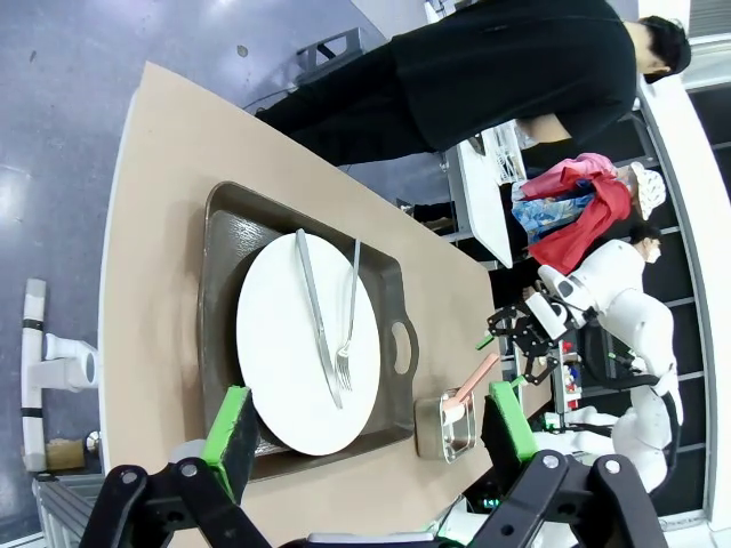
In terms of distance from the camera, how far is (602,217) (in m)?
1.701

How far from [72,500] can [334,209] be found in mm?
830

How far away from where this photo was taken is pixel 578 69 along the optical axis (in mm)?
800

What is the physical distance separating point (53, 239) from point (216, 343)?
0.957 m

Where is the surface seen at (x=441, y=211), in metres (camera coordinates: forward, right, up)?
(2.956, 0.556, 0.498)

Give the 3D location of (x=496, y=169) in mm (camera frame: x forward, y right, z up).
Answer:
(1809, 607, 512)

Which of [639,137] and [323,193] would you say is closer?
[323,193]

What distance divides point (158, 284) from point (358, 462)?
0.354 m

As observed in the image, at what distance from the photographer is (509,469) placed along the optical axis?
101 millimetres

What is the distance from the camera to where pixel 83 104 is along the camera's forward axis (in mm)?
1058

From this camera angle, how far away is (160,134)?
35.5 cm

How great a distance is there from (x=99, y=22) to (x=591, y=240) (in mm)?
2308

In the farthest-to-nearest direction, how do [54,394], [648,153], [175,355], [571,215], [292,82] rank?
[648,153]
[292,82]
[571,215]
[54,394]
[175,355]

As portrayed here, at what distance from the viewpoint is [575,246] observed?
5.900 ft

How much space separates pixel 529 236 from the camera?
201.9cm

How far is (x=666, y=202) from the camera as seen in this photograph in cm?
368.4

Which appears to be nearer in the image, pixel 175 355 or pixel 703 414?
pixel 175 355

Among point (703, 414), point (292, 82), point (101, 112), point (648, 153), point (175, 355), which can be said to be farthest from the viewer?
point (648, 153)

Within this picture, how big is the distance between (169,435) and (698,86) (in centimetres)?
574.2

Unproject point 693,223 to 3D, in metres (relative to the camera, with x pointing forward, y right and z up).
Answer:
(3.309, 3.407, 0.592)

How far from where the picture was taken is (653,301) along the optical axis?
60.2cm

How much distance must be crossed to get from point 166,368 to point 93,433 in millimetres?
942

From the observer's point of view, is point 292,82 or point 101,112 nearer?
point 101,112
